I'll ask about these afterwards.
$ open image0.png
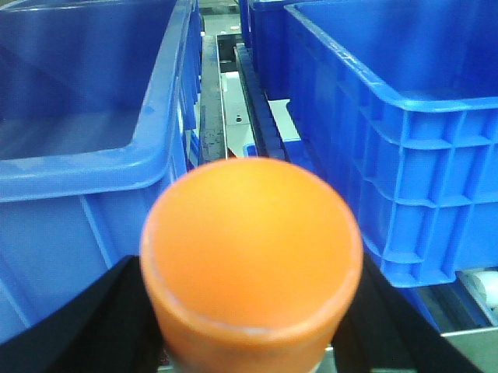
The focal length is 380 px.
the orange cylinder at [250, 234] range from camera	8.0 cm
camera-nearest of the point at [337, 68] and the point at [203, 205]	the point at [203, 205]
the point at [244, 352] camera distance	7.0 cm
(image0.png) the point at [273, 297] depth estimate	7.2 cm
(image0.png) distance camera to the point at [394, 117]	26.0 cm
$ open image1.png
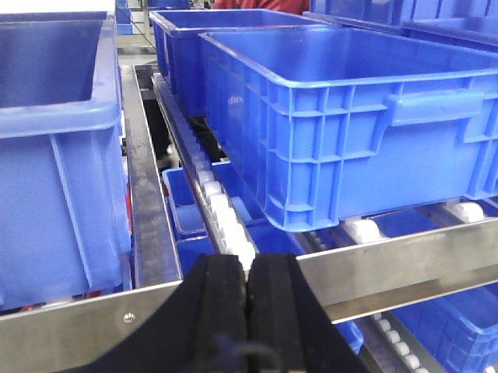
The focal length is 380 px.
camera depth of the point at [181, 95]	75.5 cm
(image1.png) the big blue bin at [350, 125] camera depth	38.3 cm
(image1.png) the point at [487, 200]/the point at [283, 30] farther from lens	the point at [283, 30]
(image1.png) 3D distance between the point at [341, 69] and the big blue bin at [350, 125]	44.3 cm
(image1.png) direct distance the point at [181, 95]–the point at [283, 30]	22.6 cm
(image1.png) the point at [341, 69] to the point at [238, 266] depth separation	67.9 cm
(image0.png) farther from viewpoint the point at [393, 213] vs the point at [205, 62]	the point at [205, 62]
